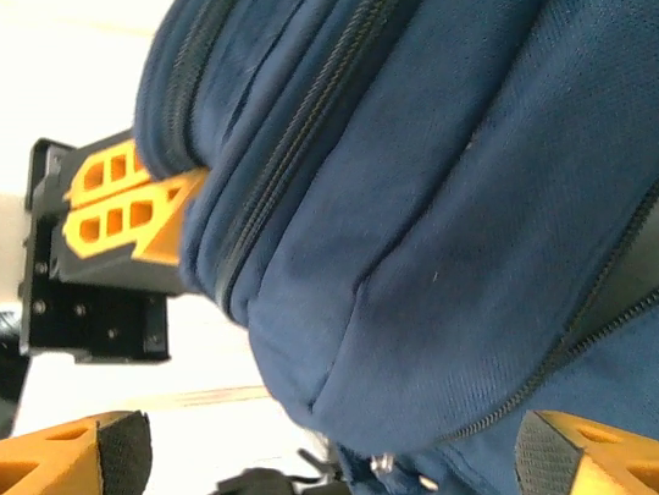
Question: Estimate how far from the lens pixel (270, 4) is.
Answer: About 119 mm

Question: Compute the depth of pixel (171, 381) in camera coordinates.
Answer: About 714 mm

Question: Is pixel (603, 337) or is pixel (302, 26) the farther one from the camera?
Answer: Pixel (603, 337)

Question: What depth does the camera see pixel (211, 34) at?
Answer: About 126 mm

Question: Between pixel (171, 381) and pixel (270, 4), how far is it?
Answer: About 687 mm

Question: Kindly provide the distance between pixel (603, 337) and pixel (308, 51).
Answer: About 136 mm

Question: At what distance from the camera does pixel (308, 51) appear?
Answer: About 113 mm

